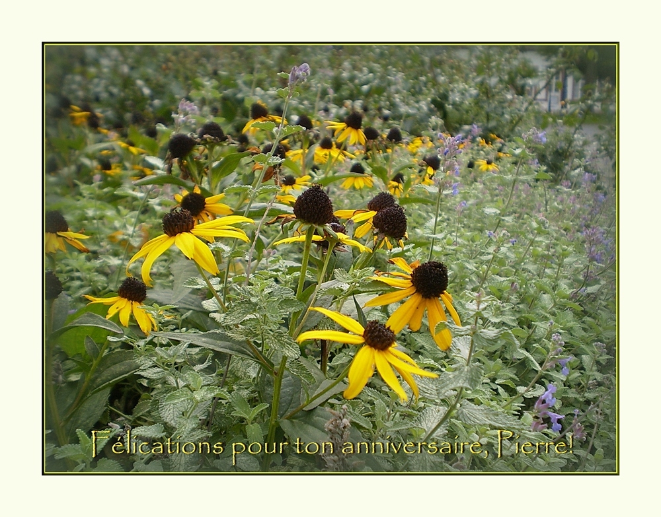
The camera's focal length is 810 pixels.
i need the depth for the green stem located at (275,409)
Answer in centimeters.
45.6 cm
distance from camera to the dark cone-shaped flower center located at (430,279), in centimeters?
43.9 cm
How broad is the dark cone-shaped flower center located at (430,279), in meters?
0.020 m
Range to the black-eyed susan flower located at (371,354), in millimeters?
413 mm
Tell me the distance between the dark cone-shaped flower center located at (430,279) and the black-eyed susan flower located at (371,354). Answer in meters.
0.057 m
